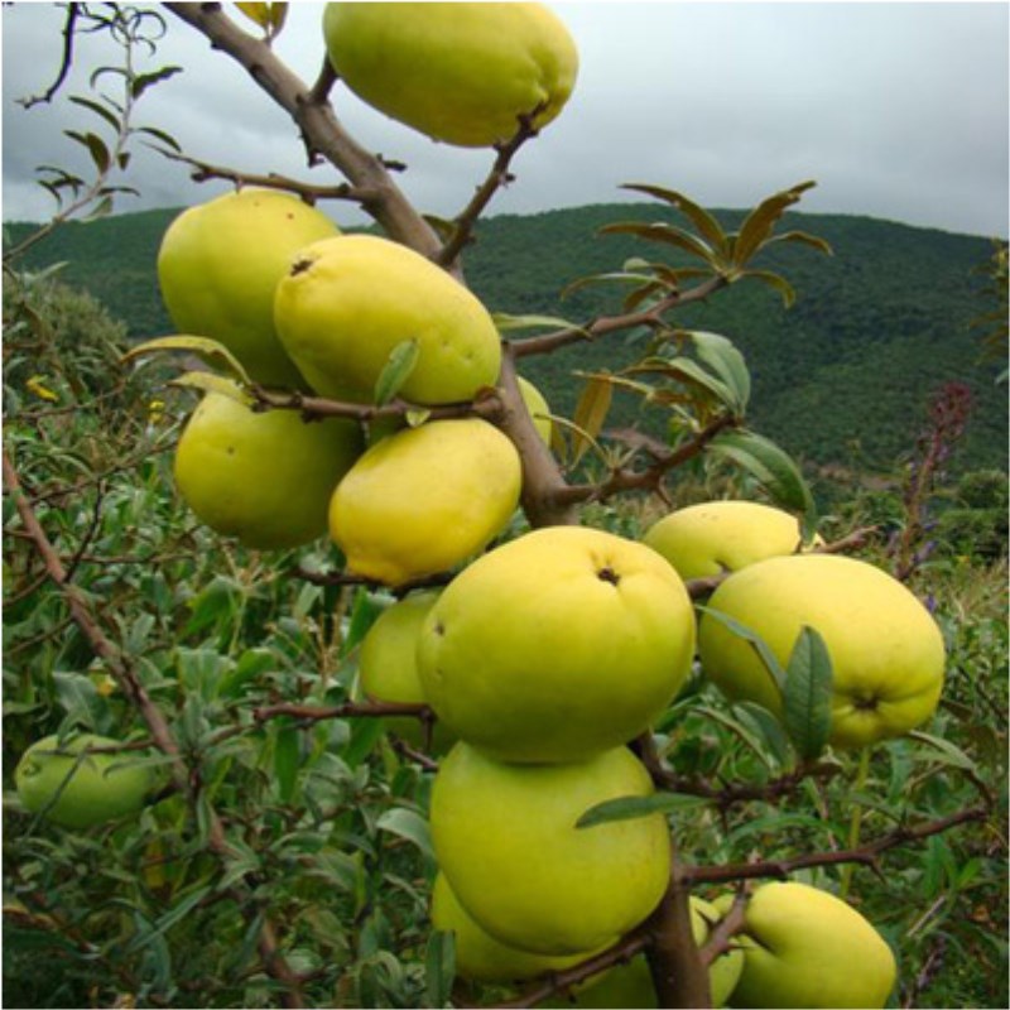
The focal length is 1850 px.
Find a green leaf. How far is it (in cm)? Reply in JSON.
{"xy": [808, 695], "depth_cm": 64.4}
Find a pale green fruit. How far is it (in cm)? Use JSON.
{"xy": [557, 645], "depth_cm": 63.4}
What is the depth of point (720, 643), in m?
0.706
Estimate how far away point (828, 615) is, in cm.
68.4
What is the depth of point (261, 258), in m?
0.730
